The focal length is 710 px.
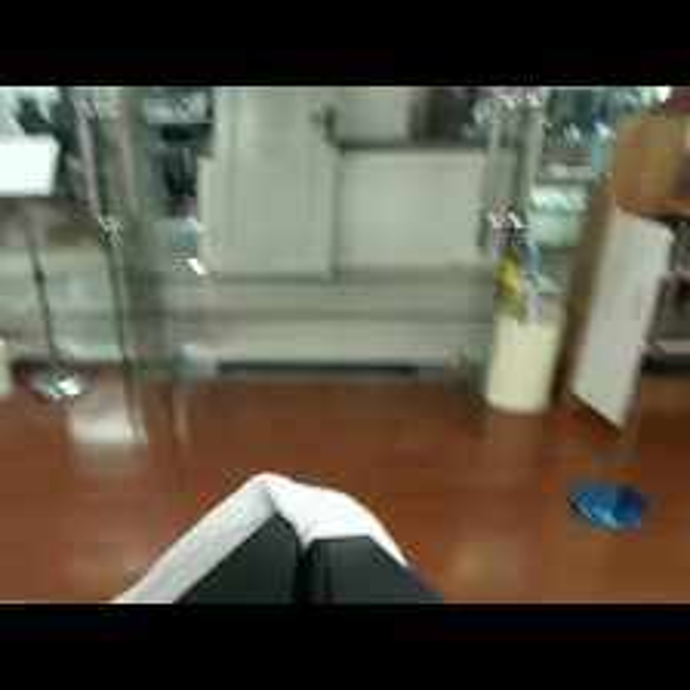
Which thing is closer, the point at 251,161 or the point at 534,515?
the point at 534,515

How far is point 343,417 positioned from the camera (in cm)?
241.0

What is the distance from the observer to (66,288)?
107.87 inches

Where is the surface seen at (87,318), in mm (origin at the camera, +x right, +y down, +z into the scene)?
(-837, -257, 2797)

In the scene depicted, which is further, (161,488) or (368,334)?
(368,334)

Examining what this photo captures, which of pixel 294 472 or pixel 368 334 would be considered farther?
pixel 368 334

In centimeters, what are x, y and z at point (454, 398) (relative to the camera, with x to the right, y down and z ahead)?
(55.9, 5.5, 254.3)

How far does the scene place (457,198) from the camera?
271.3 cm

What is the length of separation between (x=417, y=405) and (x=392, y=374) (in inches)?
11.28

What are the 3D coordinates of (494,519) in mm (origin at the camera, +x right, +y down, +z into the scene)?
(526, 366, 1905)

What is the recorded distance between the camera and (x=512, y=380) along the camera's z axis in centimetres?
262.2

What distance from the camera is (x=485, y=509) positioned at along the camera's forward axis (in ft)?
6.38

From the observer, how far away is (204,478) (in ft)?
6.80

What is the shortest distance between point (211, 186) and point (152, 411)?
94.1 centimetres

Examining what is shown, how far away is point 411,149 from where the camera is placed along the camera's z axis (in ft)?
8.67

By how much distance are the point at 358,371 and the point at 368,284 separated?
0.37 meters

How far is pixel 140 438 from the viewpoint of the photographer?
2280mm

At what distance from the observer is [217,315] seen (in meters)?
2.88

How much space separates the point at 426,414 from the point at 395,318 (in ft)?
1.87

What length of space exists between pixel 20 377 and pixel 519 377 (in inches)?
73.48

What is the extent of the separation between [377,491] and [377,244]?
1.20m
